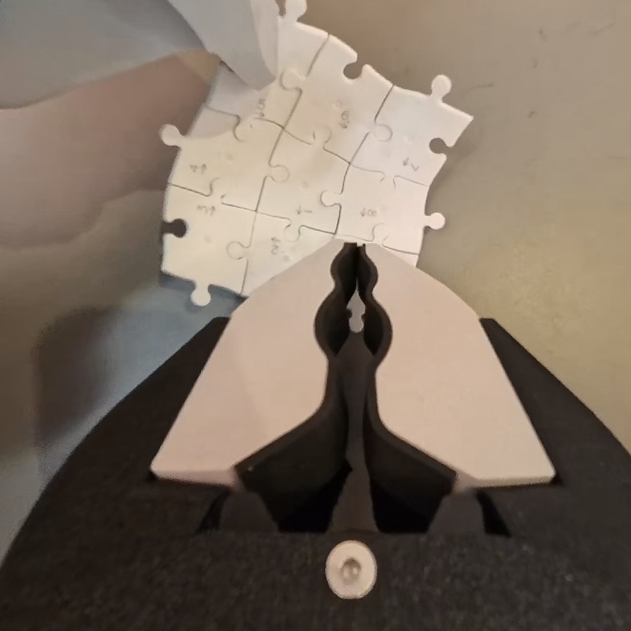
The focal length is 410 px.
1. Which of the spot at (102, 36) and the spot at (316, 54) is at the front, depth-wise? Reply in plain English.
The spot at (102, 36) sits closer.
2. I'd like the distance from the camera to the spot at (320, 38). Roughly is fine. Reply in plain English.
11cm from the camera.
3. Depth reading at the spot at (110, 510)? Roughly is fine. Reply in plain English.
Approximately 6cm.
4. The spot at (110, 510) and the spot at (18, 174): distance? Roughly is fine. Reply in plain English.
approx 14cm
